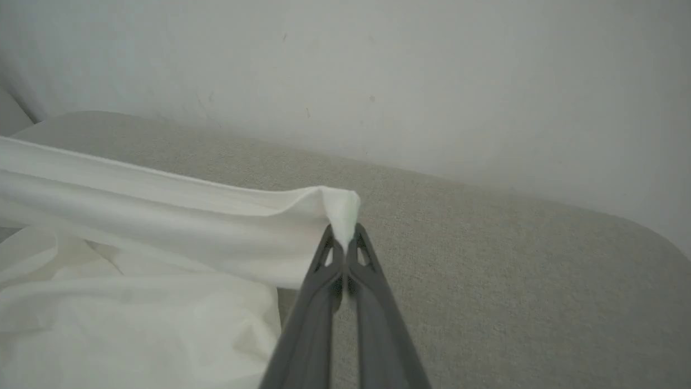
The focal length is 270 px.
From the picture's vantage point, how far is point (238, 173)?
15.03 inches

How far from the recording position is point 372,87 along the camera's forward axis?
439 millimetres

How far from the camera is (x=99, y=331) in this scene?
0.206m

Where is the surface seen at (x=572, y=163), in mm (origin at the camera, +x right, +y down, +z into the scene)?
(363, -49, 430)

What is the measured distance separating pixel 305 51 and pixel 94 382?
44.9 cm

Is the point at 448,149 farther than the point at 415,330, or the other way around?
the point at 448,149

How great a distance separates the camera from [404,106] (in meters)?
0.447

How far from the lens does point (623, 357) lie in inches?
8.67

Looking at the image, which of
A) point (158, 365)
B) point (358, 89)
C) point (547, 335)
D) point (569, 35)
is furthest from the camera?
point (358, 89)

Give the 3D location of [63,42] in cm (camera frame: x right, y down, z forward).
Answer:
(-59.8, -32.2, 54.8)

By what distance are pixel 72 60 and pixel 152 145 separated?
1.277 feet

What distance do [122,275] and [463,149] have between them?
0.485 metres

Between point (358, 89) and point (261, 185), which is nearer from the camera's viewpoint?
point (261, 185)

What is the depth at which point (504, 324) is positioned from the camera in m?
0.235

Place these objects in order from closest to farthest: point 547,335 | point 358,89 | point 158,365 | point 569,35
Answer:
point 158,365 → point 547,335 → point 569,35 → point 358,89

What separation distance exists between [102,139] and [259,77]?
28.1 cm

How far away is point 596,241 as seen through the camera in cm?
32.6

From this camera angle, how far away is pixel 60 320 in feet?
0.689

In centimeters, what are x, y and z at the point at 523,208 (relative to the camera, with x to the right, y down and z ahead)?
(23.6, 1.9, 36.2)

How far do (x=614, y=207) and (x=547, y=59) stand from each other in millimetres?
306

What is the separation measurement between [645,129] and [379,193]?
0.390m

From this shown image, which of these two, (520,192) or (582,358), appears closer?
(582,358)

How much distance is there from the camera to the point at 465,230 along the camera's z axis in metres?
0.318
